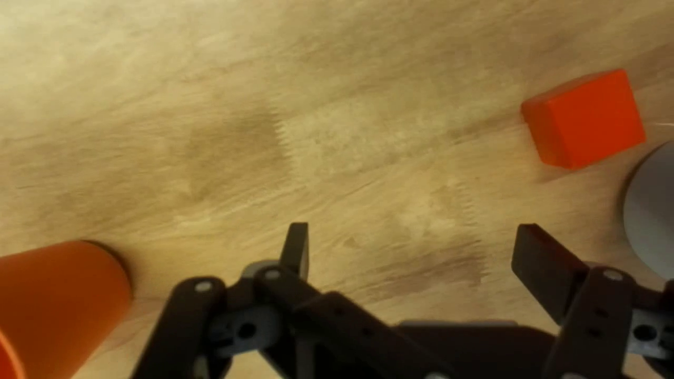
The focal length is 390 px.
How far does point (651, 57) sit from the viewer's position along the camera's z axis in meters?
0.18

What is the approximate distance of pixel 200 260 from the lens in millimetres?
216

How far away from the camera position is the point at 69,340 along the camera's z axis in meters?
0.16

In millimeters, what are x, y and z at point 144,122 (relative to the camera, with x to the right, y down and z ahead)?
(-103, -36, 204)

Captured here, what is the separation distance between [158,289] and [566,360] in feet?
0.69

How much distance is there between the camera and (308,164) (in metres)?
0.20

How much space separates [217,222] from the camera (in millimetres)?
211

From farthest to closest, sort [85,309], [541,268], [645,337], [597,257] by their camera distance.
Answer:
[597,257] > [85,309] > [541,268] > [645,337]

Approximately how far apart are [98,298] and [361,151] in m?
0.15

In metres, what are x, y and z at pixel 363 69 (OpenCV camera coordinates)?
(0.012, -0.061, 0.191)

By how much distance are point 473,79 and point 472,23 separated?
0.085 feet

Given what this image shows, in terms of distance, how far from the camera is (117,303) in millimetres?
204

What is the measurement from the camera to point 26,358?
0.460 feet

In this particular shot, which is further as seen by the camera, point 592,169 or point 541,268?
point 592,169

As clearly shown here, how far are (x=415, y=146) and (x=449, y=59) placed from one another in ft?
0.15

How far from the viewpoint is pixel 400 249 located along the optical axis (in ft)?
0.68

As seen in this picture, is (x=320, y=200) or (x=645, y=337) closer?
(x=645, y=337)
